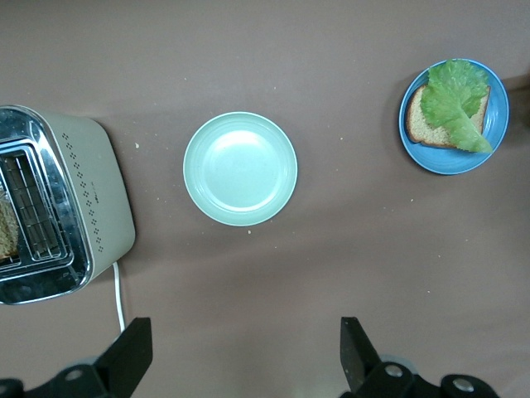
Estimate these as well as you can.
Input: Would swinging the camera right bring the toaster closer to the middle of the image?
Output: No
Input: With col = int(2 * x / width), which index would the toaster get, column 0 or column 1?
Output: Column 0
